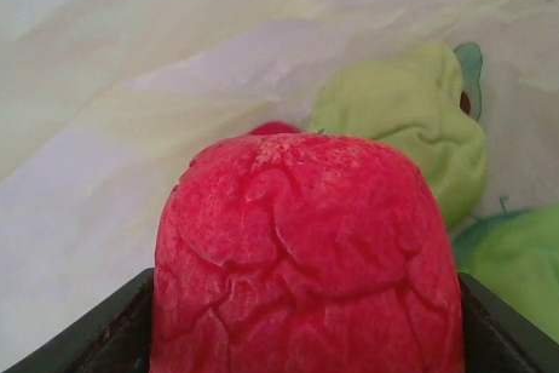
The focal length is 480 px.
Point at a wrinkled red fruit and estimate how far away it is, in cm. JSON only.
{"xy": [306, 283], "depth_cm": 7.4}
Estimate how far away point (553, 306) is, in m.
0.112
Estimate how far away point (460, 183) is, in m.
0.153
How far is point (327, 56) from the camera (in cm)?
24.3
